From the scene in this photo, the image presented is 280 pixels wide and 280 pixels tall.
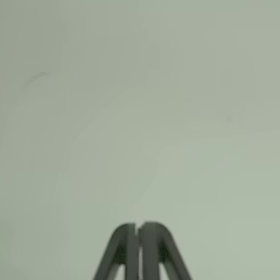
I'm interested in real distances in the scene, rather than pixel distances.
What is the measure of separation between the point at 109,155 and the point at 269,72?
227 mm

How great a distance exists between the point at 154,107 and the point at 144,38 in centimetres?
8.6

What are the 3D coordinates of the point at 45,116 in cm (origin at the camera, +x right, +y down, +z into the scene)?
(-12.2, -3.0, 58.3)

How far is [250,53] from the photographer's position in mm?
548

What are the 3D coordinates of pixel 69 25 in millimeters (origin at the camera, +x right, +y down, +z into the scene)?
(-81, -132, 536)

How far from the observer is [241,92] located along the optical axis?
0.568 metres

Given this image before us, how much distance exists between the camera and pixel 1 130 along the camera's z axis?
0.591 metres

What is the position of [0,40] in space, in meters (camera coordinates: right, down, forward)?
(-0.166, -0.117, 0.543)

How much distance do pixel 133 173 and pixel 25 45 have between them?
0.707 ft

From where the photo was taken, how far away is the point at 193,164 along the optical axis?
610mm

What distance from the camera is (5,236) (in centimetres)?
66.3

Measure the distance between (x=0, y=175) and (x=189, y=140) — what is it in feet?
0.875

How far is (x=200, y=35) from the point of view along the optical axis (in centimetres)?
54.1

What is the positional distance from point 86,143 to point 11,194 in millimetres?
139

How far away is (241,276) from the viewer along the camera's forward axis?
689 mm

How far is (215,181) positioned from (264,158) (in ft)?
0.239

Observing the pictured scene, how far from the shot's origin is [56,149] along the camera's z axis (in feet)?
1.974

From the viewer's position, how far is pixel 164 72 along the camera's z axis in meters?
0.558
